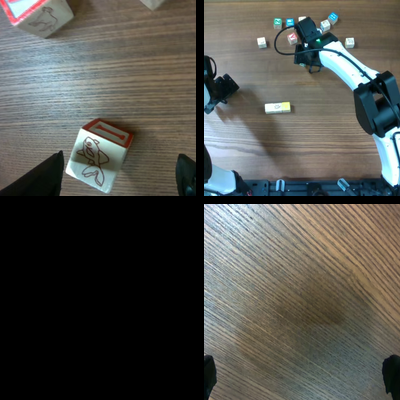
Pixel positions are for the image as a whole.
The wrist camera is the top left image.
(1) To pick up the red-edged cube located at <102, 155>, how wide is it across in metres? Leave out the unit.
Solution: 0.029
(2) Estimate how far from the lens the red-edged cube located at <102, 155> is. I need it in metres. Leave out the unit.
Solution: 0.098
